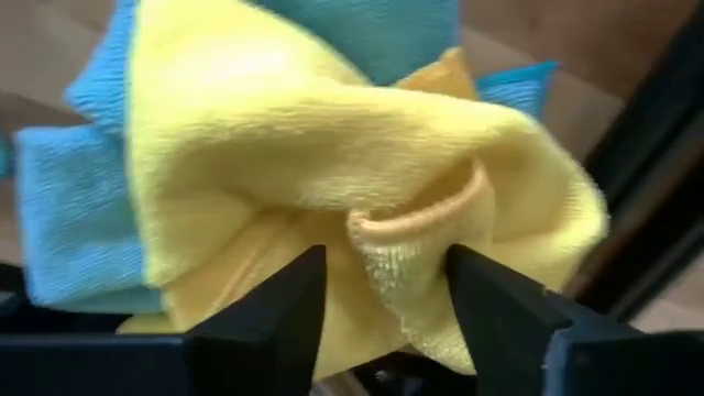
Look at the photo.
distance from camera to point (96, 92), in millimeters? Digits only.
103
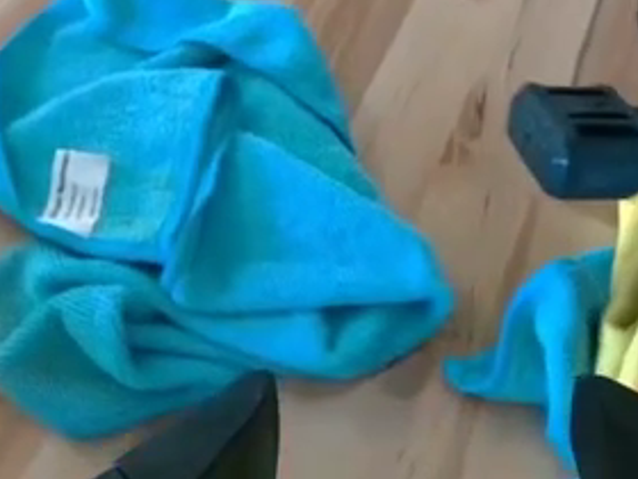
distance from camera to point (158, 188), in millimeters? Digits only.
283
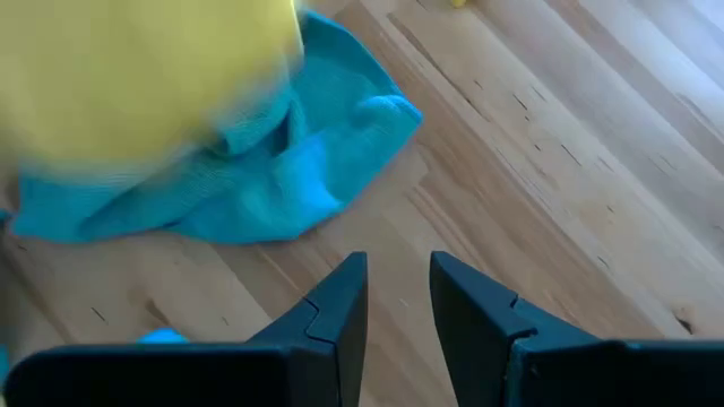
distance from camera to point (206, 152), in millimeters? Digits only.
197
